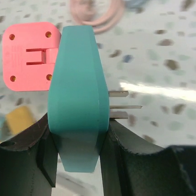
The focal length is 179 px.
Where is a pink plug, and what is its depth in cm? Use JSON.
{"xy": [29, 55], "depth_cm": 16.6}
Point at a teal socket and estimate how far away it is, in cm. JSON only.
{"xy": [77, 78], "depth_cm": 9.9}
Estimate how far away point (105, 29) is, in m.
0.320
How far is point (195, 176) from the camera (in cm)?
3.0
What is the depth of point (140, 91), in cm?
29.6
